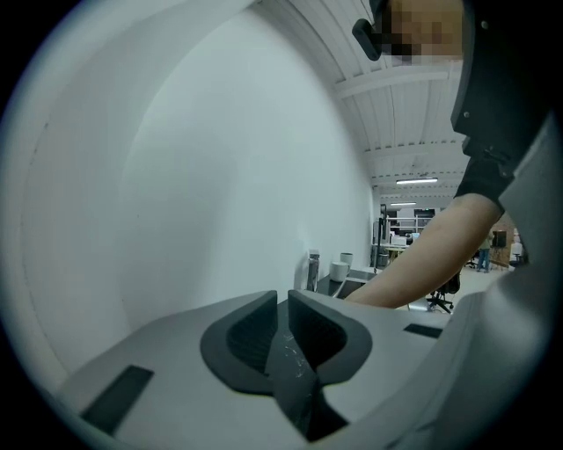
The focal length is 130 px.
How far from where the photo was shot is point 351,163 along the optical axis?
1.510m

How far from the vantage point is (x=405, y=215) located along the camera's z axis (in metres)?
4.213

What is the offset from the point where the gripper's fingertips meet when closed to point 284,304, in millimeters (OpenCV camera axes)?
(-1, 268, 379)

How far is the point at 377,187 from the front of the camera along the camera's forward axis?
4.539m

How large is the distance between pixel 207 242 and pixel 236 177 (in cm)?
18.2

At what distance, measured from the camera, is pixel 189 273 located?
242 millimetres

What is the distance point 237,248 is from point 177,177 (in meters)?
0.220

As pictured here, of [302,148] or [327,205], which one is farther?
[327,205]

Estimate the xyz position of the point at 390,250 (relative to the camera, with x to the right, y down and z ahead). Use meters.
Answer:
(3.082, 0.714, 3.179)

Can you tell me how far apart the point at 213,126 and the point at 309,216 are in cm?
52.8

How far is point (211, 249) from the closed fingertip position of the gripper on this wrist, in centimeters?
24.6

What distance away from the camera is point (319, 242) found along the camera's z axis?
0.745 metres

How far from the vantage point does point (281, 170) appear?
478 millimetres

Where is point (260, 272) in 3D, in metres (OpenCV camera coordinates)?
(-0.070, 0.150, 0.408)

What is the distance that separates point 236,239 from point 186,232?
12.6 cm

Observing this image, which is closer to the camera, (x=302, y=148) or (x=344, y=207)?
(x=302, y=148)

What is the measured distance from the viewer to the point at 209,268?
0.917 feet

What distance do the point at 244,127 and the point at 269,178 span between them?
182mm

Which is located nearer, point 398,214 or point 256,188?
point 256,188

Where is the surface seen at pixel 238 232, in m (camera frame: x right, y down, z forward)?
(-0.117, 0.019, 0.344)

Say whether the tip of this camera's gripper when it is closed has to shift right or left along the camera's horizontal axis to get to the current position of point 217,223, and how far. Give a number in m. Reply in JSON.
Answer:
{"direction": "left", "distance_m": 0.162}

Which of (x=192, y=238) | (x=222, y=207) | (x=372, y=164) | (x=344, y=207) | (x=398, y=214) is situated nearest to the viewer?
(x=192, y=238)

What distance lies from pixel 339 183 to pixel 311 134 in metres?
0.528

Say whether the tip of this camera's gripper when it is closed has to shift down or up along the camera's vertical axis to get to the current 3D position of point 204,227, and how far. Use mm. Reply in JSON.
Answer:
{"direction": "up", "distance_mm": 49}

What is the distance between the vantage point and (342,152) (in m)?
1.194

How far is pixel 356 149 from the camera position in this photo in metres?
1.990

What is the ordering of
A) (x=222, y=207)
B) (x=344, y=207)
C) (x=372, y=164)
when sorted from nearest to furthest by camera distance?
(x=222, y=207) → (x=344, y=207) → (x=372, y=164)
